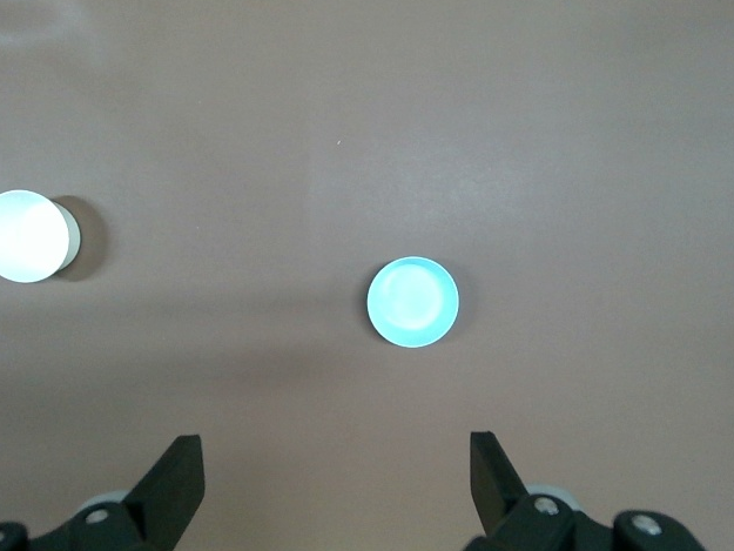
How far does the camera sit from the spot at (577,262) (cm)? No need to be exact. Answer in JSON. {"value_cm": 63}
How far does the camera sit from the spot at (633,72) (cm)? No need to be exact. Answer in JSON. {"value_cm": 61}
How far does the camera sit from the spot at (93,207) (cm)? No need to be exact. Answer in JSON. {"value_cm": 63}
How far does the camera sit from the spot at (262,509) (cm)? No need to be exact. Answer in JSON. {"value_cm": 67}
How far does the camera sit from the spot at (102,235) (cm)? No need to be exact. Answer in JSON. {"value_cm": 63}
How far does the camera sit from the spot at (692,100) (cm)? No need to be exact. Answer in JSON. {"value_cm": 61}
